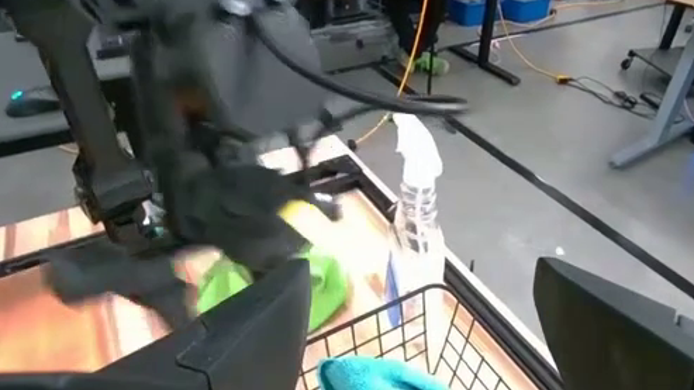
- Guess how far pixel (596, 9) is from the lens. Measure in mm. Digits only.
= 4488
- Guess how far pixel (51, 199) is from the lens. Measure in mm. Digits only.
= 2272
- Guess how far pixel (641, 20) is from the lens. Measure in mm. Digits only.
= 4281
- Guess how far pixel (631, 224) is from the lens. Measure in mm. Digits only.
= 2002
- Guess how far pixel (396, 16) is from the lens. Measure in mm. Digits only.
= 3099
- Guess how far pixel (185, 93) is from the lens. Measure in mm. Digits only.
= 222
